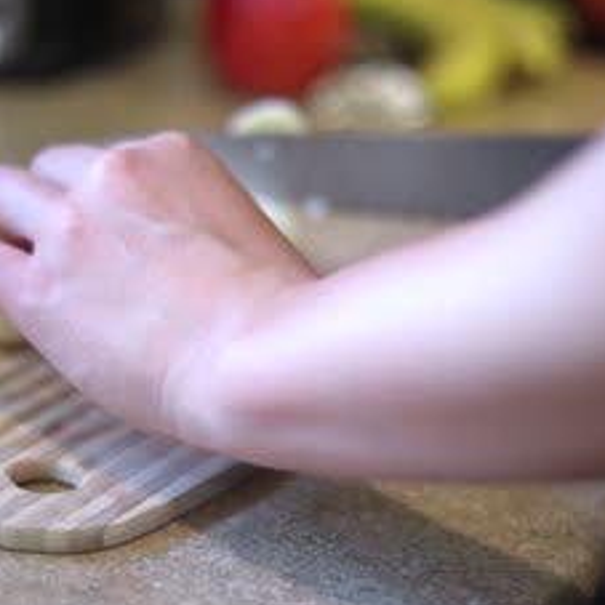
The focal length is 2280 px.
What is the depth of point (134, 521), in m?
0.62
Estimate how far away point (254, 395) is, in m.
0.55
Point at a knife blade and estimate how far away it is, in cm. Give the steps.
Location: (393, 169)
Opposite edges: (201, 139), (574, 150)
Span in the image = √((574 - 201)² + (150 - 139)²) = 373 px
Physical span ≈ 14.0 cm
Depth = focal length · physical span / span in the image = 2280 · 14.0 / 373 = 85.6 cm
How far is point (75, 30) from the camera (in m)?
1.04
